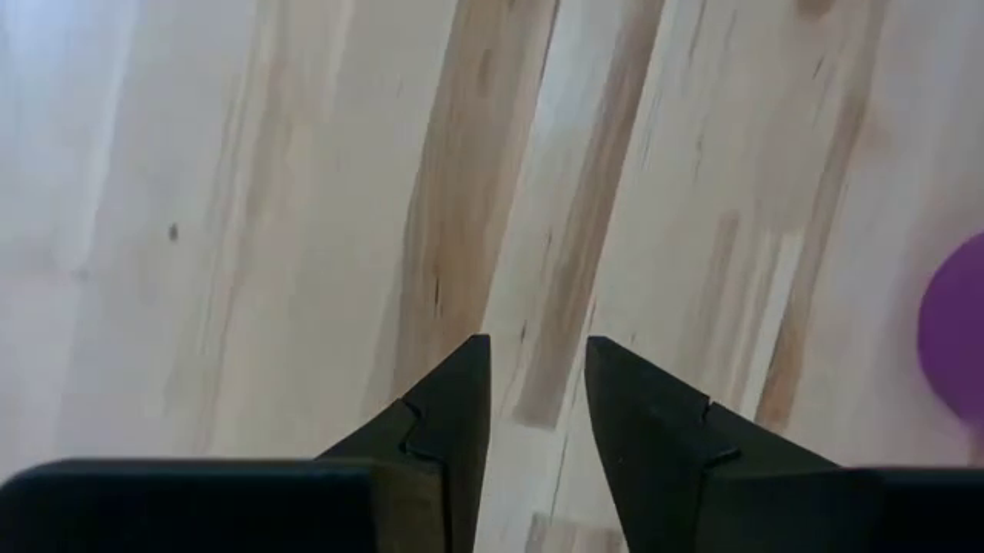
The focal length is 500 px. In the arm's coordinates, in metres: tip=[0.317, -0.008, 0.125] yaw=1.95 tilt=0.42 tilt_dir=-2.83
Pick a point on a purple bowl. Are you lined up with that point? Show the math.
Purple bowl: pixel (950, 314)
Where the gripper would land: (510, 341)
Error right in the image ≈ 0.193 m
Error up in the image ≈ 0.011 m
Image right, in the arm's axes = (cos(yaw), sin(yaw)) = (cos(1.95), sin(1.95)) = (-0.370, 0.929)
Image up, in the arm's axes = (-sin(yaw), cos(yaw)) = (-0.929, -0.370)
Move = error right × image right + error up × image up = 0.193 × (-0.370, 0.929) + 0.011 × (-0.929, -0.370) = (-0.082, 0.175) m
Target = tip + move = (0.317, -0.008) + (-0.082, 0.175) = (0.235, 0.167) m
Length of the move = √((-0.082)² + 0.175²) = 0.193 m
Lined up (within 0.02 m)? 0.193 ≥ 0.02, so no
